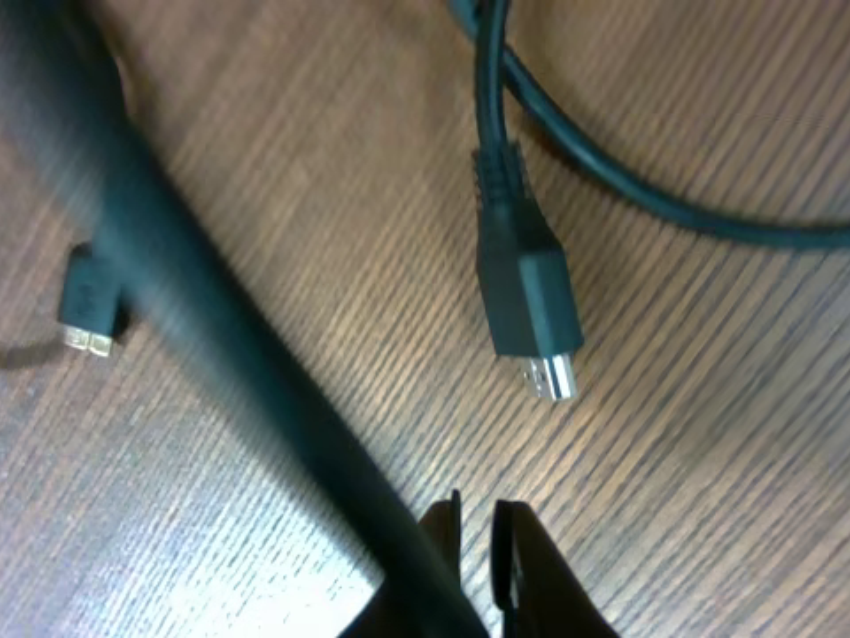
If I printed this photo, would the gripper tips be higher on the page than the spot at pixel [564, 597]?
Yes.
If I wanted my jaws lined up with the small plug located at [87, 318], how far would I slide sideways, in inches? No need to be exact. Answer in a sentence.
Lining my fingers up with the small plug located at [87, 318] takes a sideways move of 4 inches to the left.
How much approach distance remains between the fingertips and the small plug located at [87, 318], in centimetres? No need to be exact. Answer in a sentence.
Ignoring sideways offset, the small plug located at [87, 318] is ahead of the fingertips along the gripper's axis by 6 centimetres.
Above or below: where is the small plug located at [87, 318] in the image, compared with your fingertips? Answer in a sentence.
In the image, the small plug located at [87, 318] is above the fingertips.
